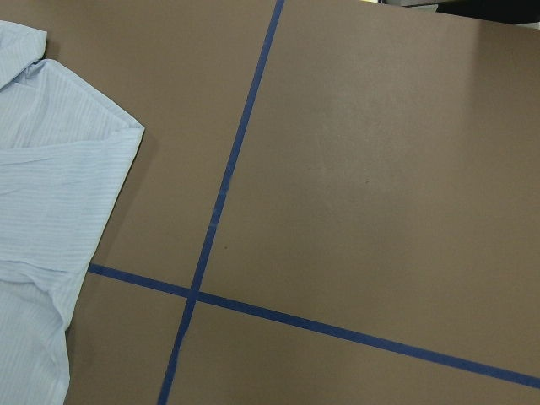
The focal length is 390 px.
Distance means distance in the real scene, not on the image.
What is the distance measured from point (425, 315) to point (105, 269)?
347mm

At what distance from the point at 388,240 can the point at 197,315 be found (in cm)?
22.0

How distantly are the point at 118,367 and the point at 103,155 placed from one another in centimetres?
23.9

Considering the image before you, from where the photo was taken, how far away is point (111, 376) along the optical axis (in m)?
0.40

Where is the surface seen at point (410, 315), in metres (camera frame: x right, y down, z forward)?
(0.143, 0.118, 0.401)

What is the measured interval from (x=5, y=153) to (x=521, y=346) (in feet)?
2.02

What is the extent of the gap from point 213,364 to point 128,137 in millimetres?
276

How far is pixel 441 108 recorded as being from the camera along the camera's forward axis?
1.490ft

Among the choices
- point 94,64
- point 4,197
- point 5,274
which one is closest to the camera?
point 5,274

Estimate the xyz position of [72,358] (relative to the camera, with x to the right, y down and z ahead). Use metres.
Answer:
(-0.209, 0.166, 0.411)

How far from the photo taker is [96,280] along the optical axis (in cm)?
43.0

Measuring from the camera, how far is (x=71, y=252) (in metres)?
0.43

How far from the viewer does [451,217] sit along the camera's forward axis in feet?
1.39

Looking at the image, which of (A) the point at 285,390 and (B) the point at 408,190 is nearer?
(A) the point at 285,390

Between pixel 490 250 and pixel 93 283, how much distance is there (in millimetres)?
430

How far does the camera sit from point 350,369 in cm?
39.2

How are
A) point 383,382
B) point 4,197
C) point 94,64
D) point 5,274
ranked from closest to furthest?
point 383,382, point 5,274, point 4,197, point 94,64

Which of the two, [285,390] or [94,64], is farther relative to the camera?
[94,64]

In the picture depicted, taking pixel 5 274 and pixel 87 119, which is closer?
pixel 5 274

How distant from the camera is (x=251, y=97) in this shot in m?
0.47

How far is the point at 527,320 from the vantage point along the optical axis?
39.2 cm

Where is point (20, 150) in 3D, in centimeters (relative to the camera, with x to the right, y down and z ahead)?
(-30.5, -6.2, 47.5)

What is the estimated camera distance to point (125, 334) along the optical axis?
41.3cm
